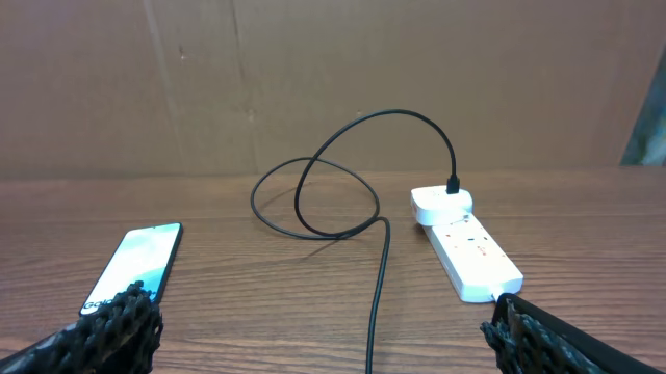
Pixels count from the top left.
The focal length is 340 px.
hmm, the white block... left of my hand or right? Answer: Right.
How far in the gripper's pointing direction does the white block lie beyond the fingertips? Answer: About 0.287 m.
